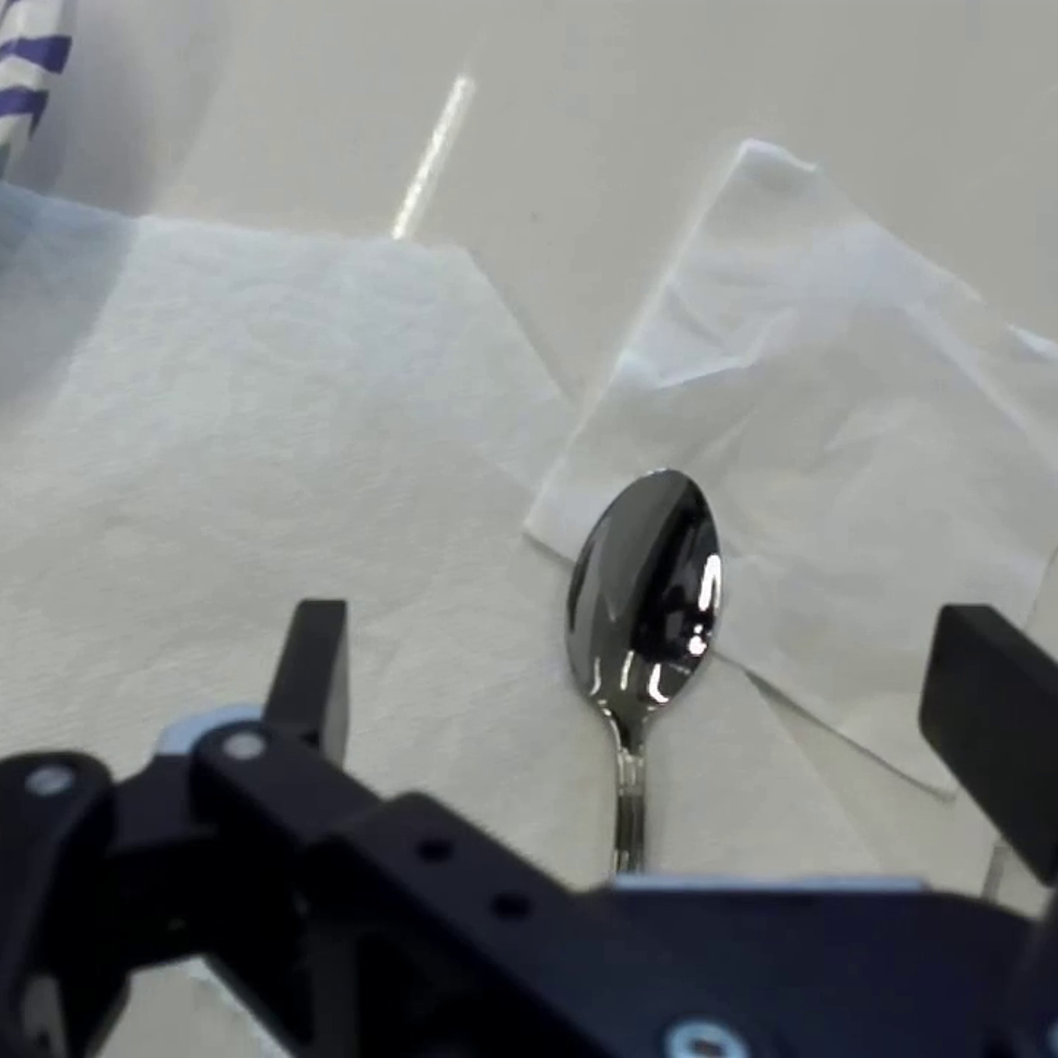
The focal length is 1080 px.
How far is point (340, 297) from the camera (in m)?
0.246
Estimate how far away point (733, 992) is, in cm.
7.7
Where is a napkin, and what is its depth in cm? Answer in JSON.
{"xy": [885, 428], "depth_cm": 27.0}
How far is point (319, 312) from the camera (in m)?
0.244
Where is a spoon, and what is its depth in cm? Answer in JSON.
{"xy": [642, 589], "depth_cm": 23.6}
